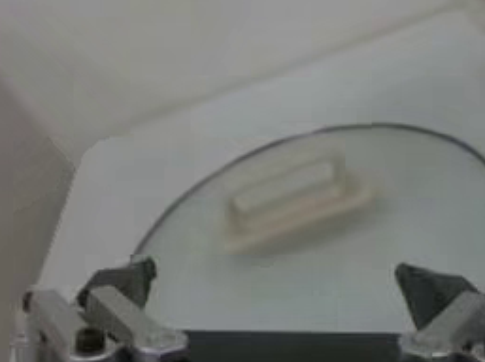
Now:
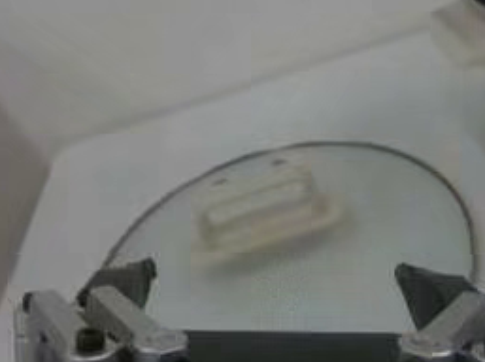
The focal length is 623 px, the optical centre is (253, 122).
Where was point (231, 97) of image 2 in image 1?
[254, 86]
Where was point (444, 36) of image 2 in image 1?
[471, 3]
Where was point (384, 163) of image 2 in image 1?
[413, 141]
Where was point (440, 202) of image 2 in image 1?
[475, 177]
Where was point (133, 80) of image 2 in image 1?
[154, 74]
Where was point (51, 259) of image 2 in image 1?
[81, 254]
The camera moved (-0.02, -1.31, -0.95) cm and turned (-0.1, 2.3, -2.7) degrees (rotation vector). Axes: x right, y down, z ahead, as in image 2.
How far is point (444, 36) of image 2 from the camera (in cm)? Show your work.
Same point in image 1: (471, 3)
Lens distortion: small
Corrected for the turn = (471, 3) rotated by (0.1, -2.3, 2.7) degrees = (449, 13)
Shift in y = 13 - 36 = -23 px
Pixels from centre = 13 - 122 = -109 px
Depth = (focal length * move down - pixels from centre * move ahead) / shift = (623 * (-1.31) - (-109) * (-0.95)) / (-23) = (-816.13 - 103.55) / (-23) = -919.68 / (-23) = 40.0 cm
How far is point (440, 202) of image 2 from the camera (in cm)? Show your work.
Same point in image 1: (475, 177)
Lens distortion: small
Corrected for the turn = (475, 177) rotated by (0.1, -2.3, 2.7) degrees = (444, 185)
Shift in y = 185 - 202 = -17 px
Pixels from centre = 185 - 122 = 63 px
Depth = (focal length * move down - pixels from centre * move ahead) / shift = (623 * (-1.31) - 63 * (-0.95)) / (-17) = (-816.13 - (-59.85)) / (-17) = -756.28 / (-17) = 44.5 cm
